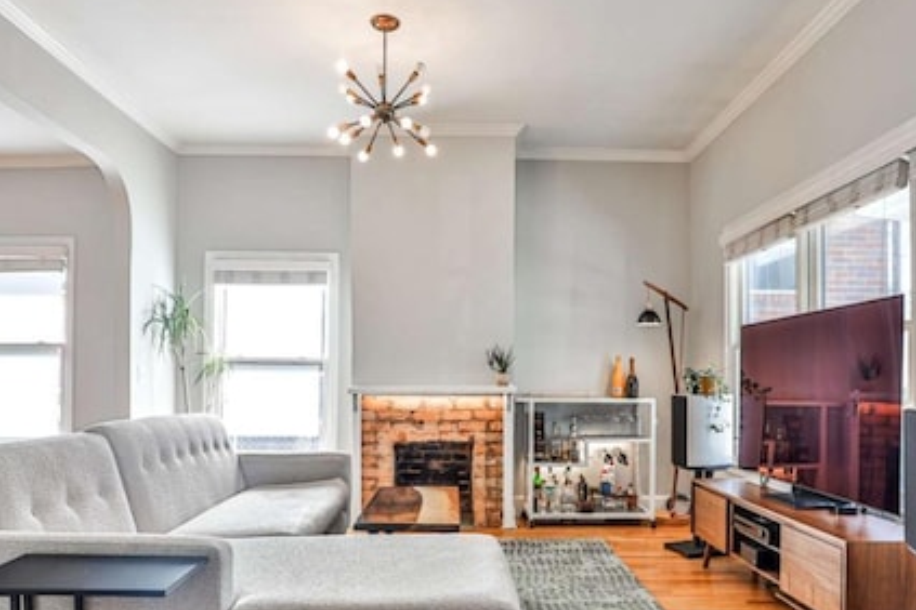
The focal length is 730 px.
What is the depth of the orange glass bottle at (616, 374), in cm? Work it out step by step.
Endpoints: (619, 354), (616, 398)
Physical span ≈ 33.8 cm
Apparent span = √((619 − 616)² + (398 − 354)²) = 44 px
Depth = focal length × physical span / apparent span = 730 × 33.8 / 44 = 560.8 cm
